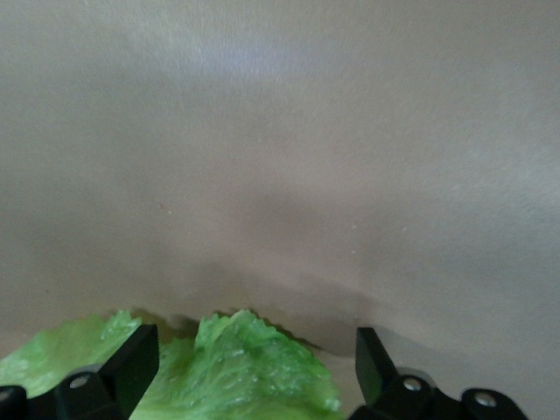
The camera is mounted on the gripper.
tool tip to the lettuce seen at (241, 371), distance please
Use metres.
0.018
